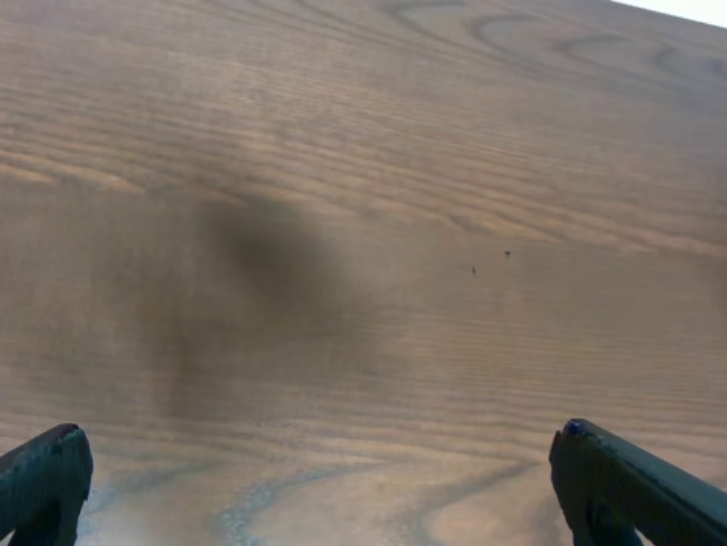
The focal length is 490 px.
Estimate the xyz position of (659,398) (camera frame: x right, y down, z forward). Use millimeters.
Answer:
(234, 99, 408)

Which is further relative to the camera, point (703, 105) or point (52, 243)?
point (703, 105)

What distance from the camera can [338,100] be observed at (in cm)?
43.1

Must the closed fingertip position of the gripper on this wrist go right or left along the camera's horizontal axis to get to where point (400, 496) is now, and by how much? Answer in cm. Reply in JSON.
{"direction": "right", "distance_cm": 3.2}

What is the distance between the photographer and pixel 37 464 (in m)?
0.07

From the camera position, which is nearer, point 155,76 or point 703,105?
point 155,76

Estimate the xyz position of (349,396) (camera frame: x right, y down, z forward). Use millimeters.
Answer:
(-10, 83, 331)

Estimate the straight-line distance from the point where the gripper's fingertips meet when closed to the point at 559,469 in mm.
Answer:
46

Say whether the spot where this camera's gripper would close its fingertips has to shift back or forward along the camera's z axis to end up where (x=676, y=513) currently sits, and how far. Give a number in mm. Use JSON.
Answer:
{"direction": "back", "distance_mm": 26}

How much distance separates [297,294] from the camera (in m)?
0.35

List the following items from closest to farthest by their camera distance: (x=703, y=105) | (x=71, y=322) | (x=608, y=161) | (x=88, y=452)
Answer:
(x=88, y=452) < (x=71, y=322) < (x=608, y=161) < (x=703, y=105)

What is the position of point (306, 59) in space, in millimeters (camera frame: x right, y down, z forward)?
(-52, -192, 440)

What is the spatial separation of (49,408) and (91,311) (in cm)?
6.3

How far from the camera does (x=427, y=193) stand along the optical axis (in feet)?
1.38

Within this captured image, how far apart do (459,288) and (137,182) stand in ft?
0.84

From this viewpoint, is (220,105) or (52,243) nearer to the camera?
(52,243)

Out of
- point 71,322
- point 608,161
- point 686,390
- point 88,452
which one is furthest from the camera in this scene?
point 608,161

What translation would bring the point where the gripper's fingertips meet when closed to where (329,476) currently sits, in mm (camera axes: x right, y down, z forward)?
(-13, 94, 212)

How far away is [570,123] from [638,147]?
0.08 metres

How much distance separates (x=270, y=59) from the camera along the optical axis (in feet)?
1.40

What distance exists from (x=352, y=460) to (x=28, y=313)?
0.737 ft

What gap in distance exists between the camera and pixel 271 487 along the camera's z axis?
0.966 feet

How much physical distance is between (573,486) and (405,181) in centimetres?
34.6

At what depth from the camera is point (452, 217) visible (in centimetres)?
41.7

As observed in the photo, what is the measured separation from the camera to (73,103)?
1.160 feet

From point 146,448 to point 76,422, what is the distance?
0.04 meters

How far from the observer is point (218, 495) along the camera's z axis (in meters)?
0.28
